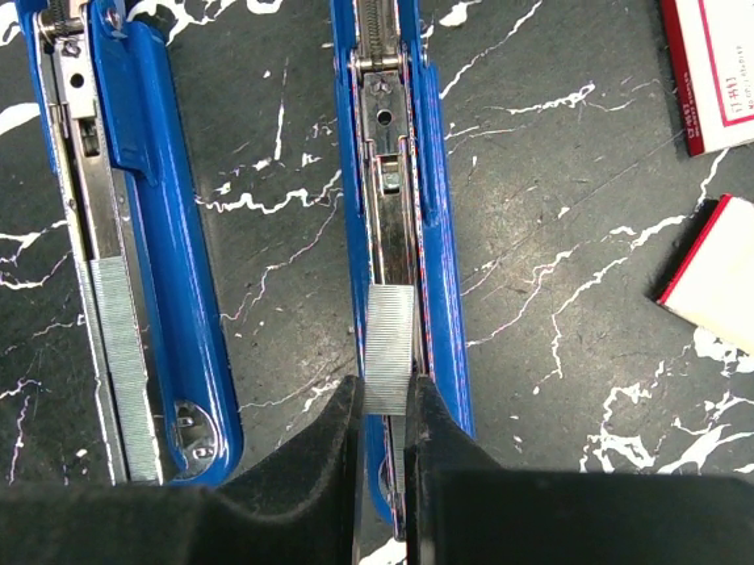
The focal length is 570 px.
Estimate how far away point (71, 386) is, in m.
0.197
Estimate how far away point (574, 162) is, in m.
0.180
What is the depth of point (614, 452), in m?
0.192
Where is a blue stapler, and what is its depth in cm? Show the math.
Location: (168, 407)
Edges: (73, 250), (199, 225)
Size in the image = √((199 - 73)² + (250 - 225)²) = 128 px
True size ≈ 3.7 cm
Distance = focal length × true size / size in the image = 570 × 3.7 / 128 = 16.5 cm
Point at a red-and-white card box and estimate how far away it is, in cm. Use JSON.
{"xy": [748, 49], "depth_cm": 16.4}
